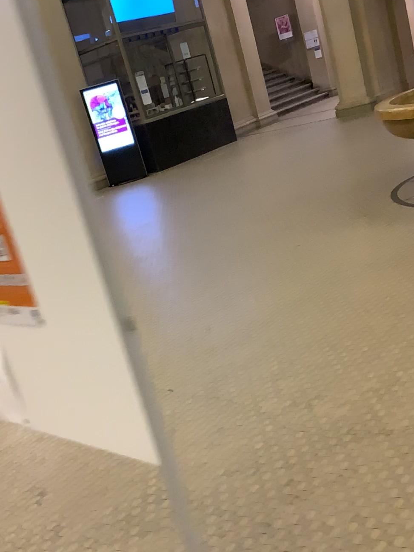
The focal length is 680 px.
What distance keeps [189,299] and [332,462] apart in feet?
7.68

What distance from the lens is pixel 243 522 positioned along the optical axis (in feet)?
7.47

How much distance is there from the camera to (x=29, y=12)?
1.11m

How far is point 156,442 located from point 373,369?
6.38ft

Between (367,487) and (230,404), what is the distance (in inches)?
37.3

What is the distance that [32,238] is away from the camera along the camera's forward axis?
132 cm

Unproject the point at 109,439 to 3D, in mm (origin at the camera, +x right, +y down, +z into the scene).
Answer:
(-200, 336, 1390)

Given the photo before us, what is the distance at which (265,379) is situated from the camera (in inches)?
129

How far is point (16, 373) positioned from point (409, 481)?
4.50 ft

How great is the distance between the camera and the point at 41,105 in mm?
1140

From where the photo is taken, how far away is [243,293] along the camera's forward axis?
4.57 m

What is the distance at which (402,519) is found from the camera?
6.81 ft

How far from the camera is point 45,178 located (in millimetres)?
1211

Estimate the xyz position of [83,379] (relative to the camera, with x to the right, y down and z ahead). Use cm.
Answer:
(-25, 21, 139)

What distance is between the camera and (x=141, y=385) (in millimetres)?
1296

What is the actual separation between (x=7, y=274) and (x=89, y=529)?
1373 mm

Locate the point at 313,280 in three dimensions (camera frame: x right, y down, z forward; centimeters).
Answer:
(70, 3, 446)
